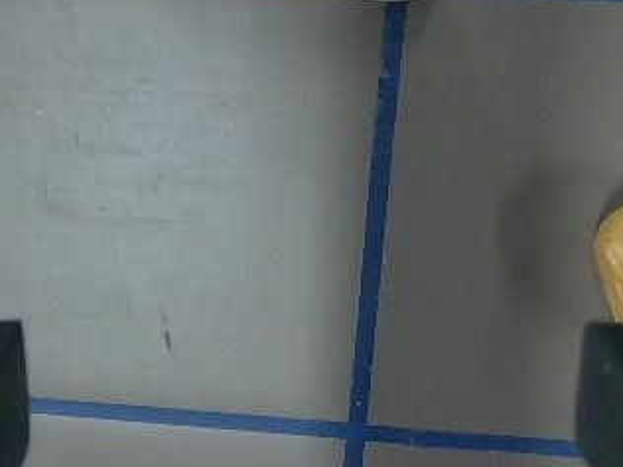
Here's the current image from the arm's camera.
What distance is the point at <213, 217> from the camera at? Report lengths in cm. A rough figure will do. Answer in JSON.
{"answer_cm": 46}
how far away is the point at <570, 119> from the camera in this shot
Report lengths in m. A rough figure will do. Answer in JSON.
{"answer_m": 0.45}
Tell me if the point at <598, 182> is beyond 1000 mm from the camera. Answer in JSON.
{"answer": false}
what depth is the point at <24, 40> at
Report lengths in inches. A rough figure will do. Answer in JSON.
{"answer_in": 17}
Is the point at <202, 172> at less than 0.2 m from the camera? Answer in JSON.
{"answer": false}
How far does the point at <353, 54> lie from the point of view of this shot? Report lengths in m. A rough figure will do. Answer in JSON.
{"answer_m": 0.44}
